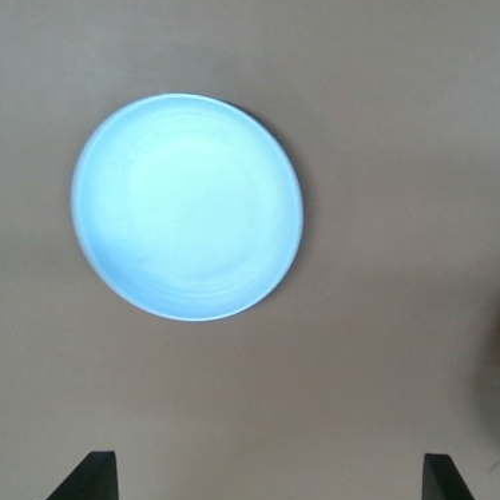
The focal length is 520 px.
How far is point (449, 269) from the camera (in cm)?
48.3
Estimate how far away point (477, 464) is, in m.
0.55
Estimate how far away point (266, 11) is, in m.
0.42
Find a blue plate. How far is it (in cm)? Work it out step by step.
Position in the image: (189, 215)
Edges: (72, 207), (301, 207)
Apparent span = 301 - 72 = 229 px
Actual span ~ 20.0 cm
Depth = focal length * actual span / apparent span = 520 * 20.0 / 229 = 45.4 cm
